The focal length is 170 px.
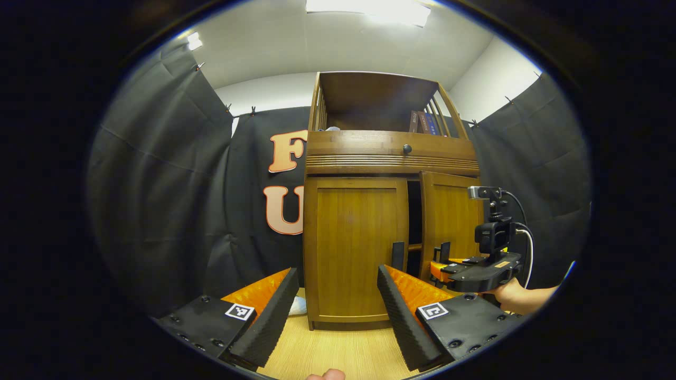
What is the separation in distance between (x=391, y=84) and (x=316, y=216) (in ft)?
2.65

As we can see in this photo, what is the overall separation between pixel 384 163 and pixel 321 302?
1.668 ft

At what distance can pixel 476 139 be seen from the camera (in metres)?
1.11

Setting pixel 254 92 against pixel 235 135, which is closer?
pixel 235 135

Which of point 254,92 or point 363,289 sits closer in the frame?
point 363,289

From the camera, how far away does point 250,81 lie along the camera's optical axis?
186.4 centimetres

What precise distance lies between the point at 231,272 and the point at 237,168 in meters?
0.77

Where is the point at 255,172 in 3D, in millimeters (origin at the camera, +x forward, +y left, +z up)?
(1002, 537, 148)

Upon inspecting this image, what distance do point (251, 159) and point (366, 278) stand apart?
3.462 feet

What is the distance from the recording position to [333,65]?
68.95 inches

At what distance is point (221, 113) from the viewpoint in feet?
2.78

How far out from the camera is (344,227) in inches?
17.57

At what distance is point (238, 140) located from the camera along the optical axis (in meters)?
1.04

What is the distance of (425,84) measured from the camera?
2.017ft

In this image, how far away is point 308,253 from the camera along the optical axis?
0.43 m

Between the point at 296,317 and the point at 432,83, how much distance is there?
4.577 ft

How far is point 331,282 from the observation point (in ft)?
1.37

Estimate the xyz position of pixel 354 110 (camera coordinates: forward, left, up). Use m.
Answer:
(0.898, -0.101, 0.560)

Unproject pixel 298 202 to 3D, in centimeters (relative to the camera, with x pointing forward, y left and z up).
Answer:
(92.7, 21.9, -6.1)

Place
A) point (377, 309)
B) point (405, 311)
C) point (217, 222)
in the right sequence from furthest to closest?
point (217, 222), point (377, 309), point (405, 311)

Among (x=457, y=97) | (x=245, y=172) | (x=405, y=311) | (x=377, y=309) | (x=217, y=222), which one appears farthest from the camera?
(x=457, y=97)

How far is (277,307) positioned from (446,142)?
2.060 ft

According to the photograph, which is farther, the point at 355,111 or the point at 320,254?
the point at 355,111
